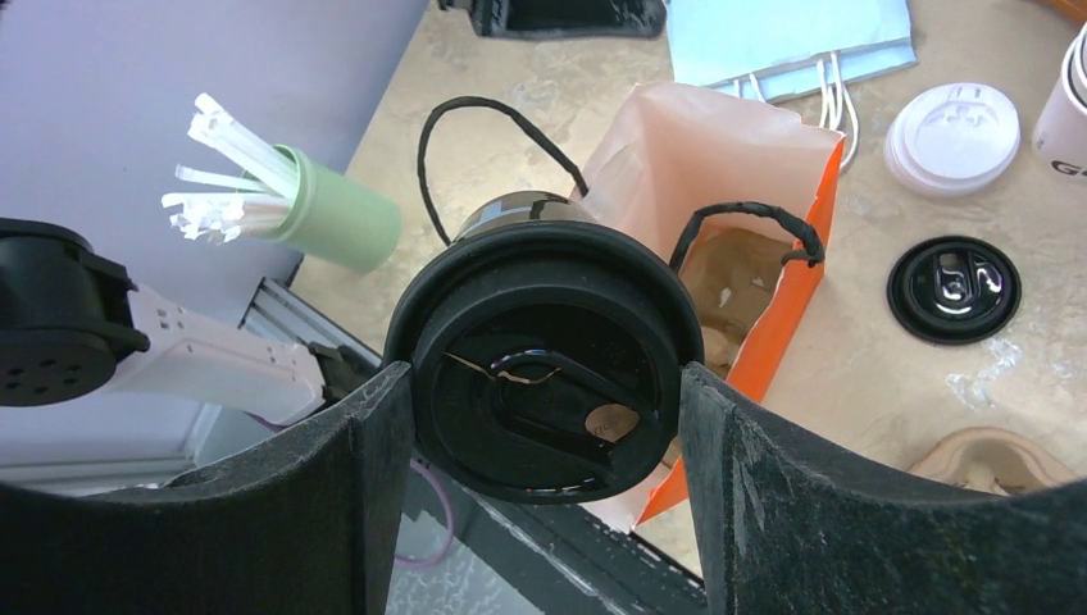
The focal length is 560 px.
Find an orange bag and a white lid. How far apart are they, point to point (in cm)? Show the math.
Orange bag: at (700, 147), depth ≈ 31.4 cm
White lid: at (953, 135), depth ≈ 44.0 cm
Offset in the image plane ≈ 24.2 cm
Depth offset = 44.0 - 31.4 = 12.6 cm
Total distance = sqrt(offset in the image plane^2 + depth offset^2) = sqrt(24.2^2 + 12.6^2) = 27.3 cm
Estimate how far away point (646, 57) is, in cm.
60.5
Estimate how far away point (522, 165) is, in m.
0.650
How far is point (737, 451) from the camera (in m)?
0.100
